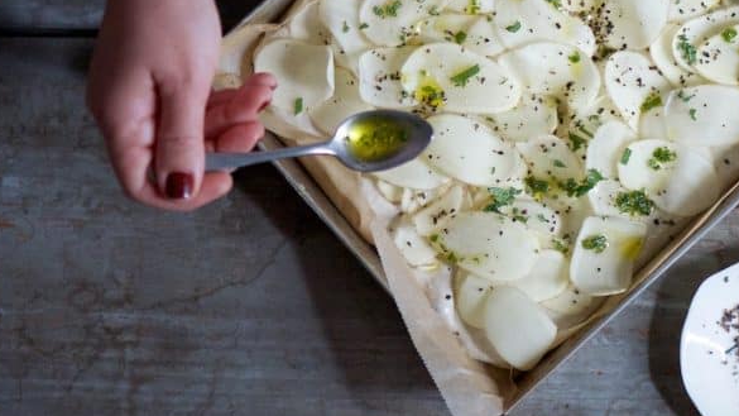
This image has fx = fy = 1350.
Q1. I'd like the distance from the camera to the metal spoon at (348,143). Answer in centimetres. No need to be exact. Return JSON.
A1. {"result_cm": 78}

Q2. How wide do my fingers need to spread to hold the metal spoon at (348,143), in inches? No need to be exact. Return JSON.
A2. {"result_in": 1}

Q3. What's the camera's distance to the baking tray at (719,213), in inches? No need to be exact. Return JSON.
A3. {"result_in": 32}

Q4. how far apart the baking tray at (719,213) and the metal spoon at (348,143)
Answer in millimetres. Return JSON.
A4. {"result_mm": 221}

